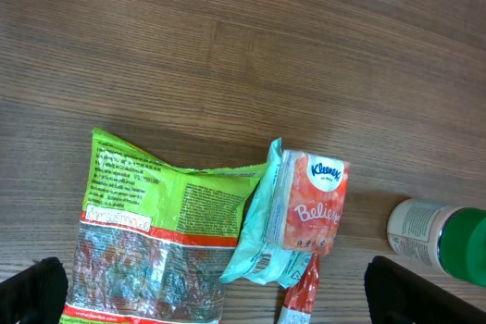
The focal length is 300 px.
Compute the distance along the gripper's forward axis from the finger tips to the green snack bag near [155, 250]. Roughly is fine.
11 cm
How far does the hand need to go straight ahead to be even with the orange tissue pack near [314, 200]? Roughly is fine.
11 cm
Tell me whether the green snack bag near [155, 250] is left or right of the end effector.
left
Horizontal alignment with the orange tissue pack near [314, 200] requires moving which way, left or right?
right
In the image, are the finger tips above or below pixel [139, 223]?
below
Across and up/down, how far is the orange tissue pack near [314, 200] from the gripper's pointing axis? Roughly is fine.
right: 7 cm and down: 5 cm
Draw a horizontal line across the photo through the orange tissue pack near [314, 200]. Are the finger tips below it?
yes
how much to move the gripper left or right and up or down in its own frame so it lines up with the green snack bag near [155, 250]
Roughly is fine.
left: 5 cm and down: 9 cm
